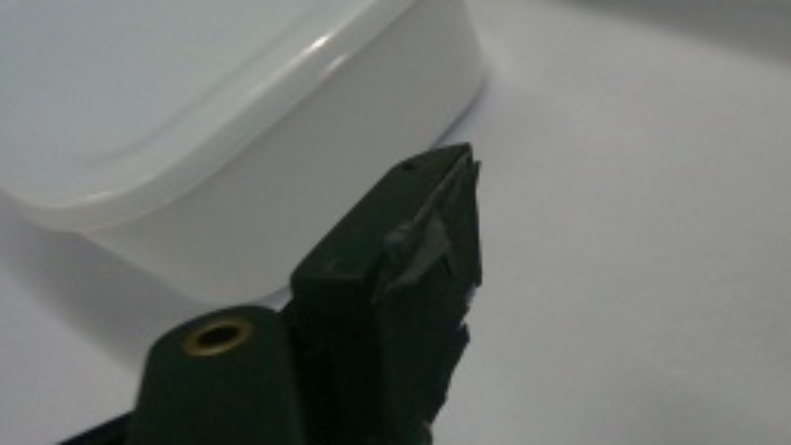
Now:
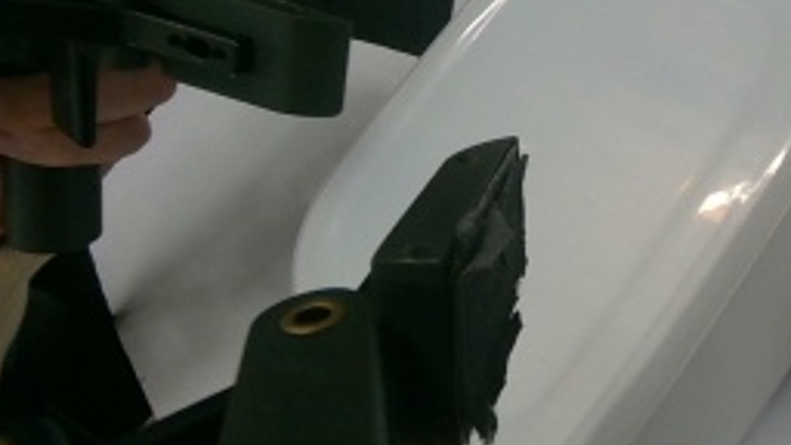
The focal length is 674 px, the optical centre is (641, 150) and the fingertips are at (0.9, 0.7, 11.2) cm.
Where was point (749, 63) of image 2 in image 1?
out of view
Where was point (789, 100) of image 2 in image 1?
out of view
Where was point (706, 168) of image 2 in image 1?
[309, 13]
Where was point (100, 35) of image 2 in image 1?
out of view
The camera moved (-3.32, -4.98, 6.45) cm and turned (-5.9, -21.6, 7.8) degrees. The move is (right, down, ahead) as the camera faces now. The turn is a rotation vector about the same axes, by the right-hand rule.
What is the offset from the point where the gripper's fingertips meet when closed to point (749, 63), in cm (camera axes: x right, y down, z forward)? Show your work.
In image 1: out of view, so can't triangulate
Estimated depth ≈ 12.8 cm
Right of the camera = (x − centre x) × depth ÷ focal length = (749 − 641) × 12.8 ÷ 674 = 2.1 cm
Down from the camera = (y − centre y) × depth ÷ focal length = (63 − 150) × 12.8 ÷ 674 = -1.7 cm
From the fingertips = (right, down, depth) − fingertips = (2.1, -1.7, 12.8) − (0.9, 0.7, 11.2) = (1.2, -2.4, 1.6) cm
Between the fingers? no
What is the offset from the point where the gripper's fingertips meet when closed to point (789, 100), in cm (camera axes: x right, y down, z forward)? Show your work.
In image 1: out of view, so can't triangulate
Estimated depth ≈ 11.9 cm
Right of the camera = (x − centre x) × depth ÷ focal length = (789 − 641) × 11.9 ÷ 674 = 2.6 cm
Down from the camera = (y − centre y) × depth ÷ focal length = (100 − 150) × 11.9 ÷ 674 = -0.9 cm
From the fingertips = (right, down, depth) − fingertips = (2.6, -0.9, 11.9) − (0.9, 0.7, 11.2) = (1.7, -1.6, 0.7) cm
Between the fingers? maybe
